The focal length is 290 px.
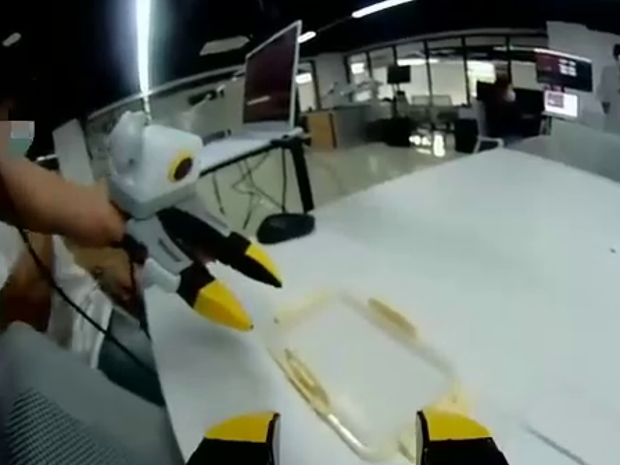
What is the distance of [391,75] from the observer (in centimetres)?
418.0

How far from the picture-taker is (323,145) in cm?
484.4

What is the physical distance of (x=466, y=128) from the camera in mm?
3337

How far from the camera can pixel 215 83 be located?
475.1cm

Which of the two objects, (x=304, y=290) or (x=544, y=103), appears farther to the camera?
(x=544, y=103)

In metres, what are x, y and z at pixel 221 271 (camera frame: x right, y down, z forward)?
(-0.138, 0.057, 0.438)

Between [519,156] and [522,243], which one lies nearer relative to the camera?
[522,243]

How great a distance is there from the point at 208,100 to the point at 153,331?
5.376 m

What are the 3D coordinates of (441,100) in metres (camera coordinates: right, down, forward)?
(2.189, -2.386, 4.406)

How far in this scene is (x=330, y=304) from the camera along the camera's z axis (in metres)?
0.321

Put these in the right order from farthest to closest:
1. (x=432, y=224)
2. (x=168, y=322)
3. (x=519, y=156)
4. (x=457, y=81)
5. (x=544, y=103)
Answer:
(x=457, y=81)
(x=544, y=103)
(x=519, y=156)
(x=432, y=224)
(x=168, y=322)

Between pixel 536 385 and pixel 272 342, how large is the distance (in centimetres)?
25.7

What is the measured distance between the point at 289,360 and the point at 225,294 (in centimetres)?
9.3

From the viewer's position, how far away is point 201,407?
0.728 ft

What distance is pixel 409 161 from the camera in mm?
3654

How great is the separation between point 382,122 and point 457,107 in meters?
1.303

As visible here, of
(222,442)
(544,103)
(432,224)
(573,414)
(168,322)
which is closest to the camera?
(222,442)

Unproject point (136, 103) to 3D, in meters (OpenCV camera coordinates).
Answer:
(-3.283, -2.515, 4.458)

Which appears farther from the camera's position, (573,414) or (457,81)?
(457,81)

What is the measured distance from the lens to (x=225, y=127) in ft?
16.201

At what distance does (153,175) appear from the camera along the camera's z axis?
0.679 feet

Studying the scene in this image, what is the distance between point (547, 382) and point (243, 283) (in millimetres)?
375

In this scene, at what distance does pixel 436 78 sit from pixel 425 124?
112.0 cm
